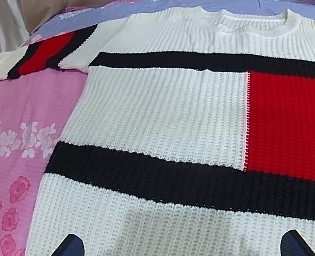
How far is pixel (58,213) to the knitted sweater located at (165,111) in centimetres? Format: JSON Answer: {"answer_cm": 15.9}
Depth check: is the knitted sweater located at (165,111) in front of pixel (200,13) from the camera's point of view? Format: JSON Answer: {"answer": true}
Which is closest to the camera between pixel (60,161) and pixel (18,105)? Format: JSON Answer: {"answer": "pixel (60,161)"}
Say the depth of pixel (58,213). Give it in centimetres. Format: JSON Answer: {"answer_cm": 22.1}
